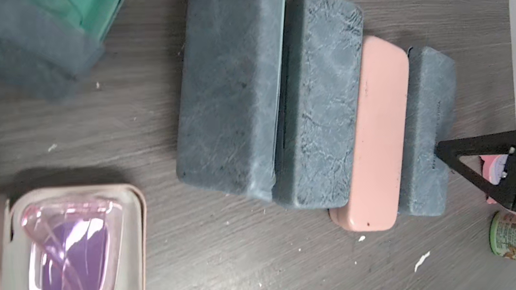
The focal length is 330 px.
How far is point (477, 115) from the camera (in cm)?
45.6
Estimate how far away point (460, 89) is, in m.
0.429
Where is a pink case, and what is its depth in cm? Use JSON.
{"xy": [371, 209], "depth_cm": 29.0}
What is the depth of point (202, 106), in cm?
18.7
